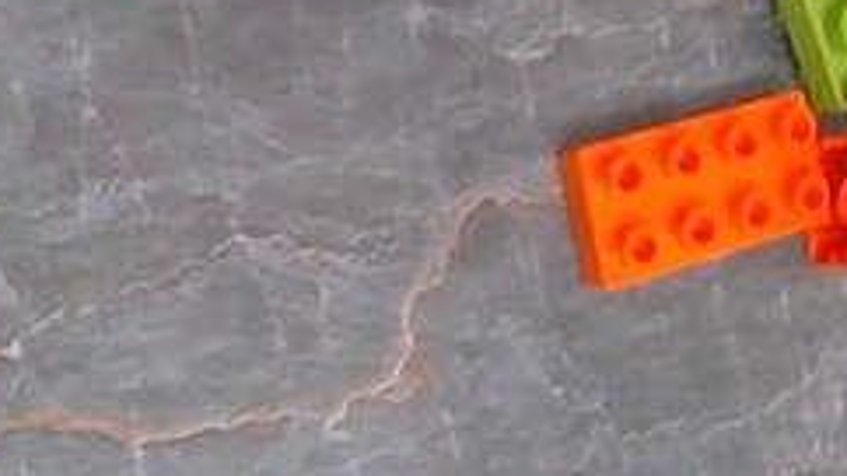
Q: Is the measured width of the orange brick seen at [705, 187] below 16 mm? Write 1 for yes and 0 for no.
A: 0
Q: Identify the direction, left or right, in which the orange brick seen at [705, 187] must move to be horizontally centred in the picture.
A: Left
